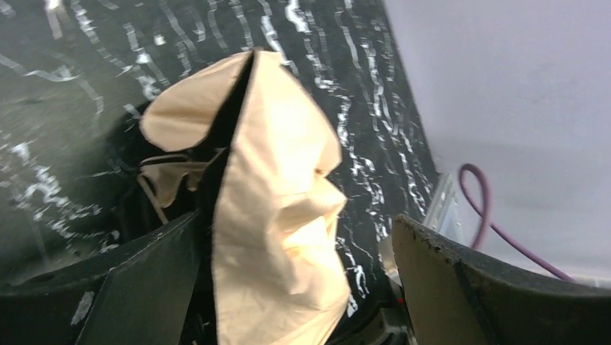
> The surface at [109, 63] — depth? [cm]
21.3 cm.
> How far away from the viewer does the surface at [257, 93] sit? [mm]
Roughly 124 mm from the viewpoint.
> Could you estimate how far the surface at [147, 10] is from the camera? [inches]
The surface at [147, 10] sits about 9.2 in away.
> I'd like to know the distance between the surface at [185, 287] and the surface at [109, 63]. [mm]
Roughly 172 mm.
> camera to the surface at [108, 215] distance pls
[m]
Approximately 0.208 m.
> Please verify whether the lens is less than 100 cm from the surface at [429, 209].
Yes.
